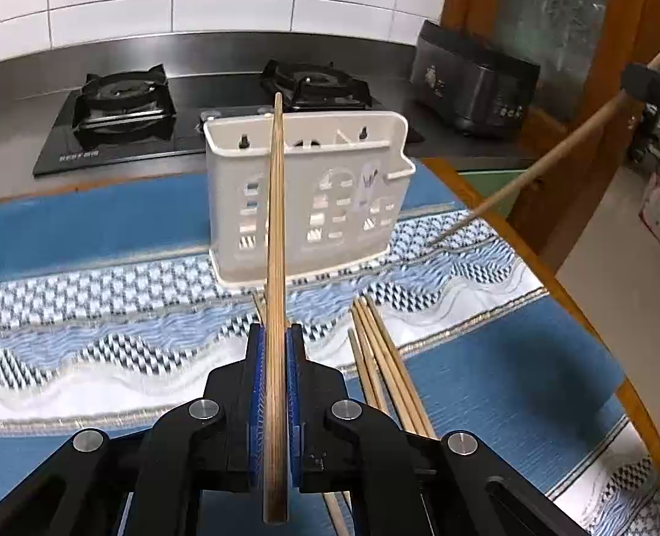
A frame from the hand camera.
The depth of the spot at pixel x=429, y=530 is 2.0 in.
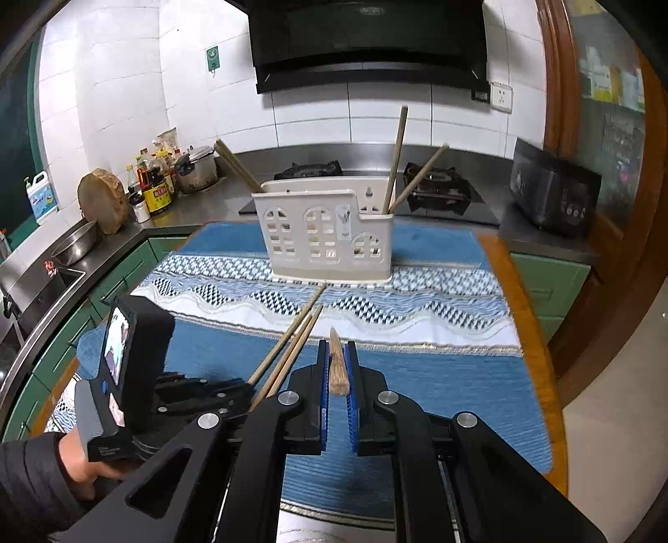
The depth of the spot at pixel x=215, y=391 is 8.3 in.
